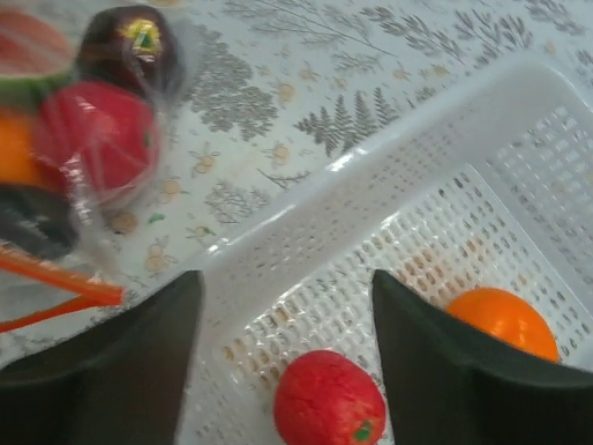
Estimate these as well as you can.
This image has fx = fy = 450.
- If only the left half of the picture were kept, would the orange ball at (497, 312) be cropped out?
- yes
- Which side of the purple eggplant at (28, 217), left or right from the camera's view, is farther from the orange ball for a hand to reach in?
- left
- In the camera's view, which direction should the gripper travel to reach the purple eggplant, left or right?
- left
